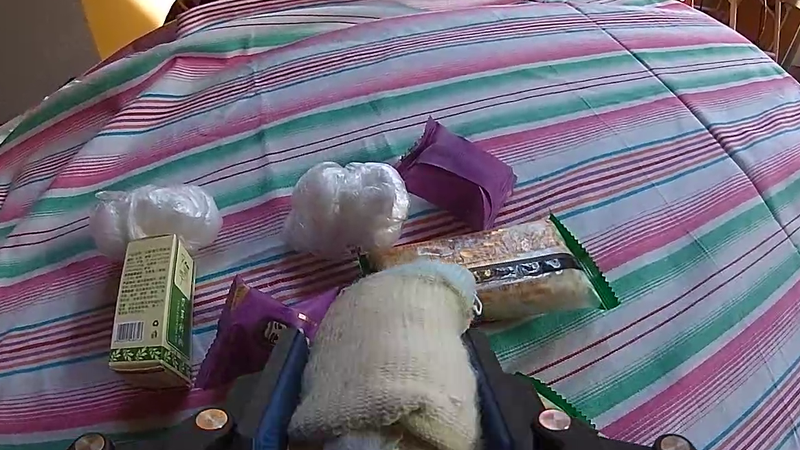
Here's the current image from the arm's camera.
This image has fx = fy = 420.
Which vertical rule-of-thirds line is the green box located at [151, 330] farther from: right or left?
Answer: right
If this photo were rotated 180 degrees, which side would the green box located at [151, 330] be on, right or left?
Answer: right
